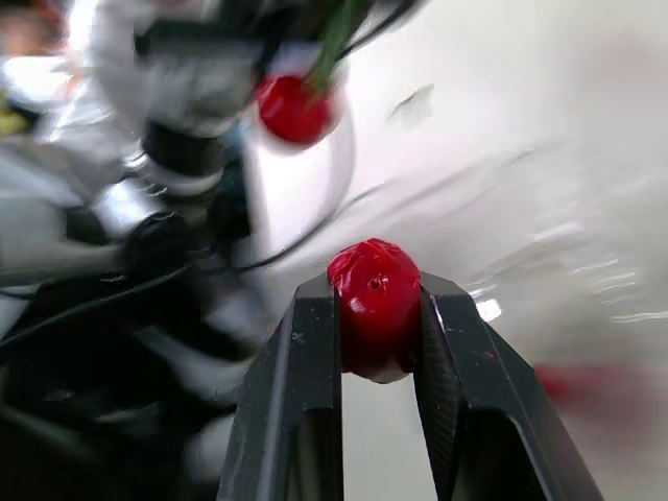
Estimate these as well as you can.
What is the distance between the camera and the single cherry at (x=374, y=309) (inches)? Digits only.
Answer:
3.0
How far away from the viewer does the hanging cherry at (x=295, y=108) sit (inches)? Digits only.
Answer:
6.4
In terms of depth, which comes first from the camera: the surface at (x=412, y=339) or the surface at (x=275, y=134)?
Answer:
surface at (x=412, y=339)
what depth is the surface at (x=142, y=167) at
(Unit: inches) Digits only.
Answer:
12.8
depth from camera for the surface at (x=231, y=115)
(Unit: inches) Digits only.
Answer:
11.2
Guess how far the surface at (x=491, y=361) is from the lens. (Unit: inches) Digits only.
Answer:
2.5
